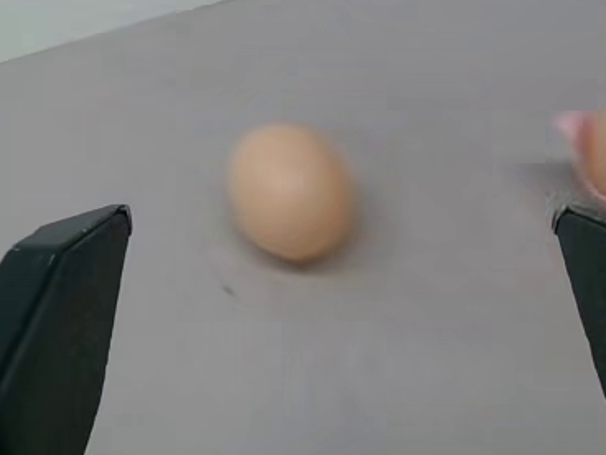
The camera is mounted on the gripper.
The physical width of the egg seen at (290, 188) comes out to 3.9 centimetres.
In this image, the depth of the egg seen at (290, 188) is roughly 19.7 centimetres.
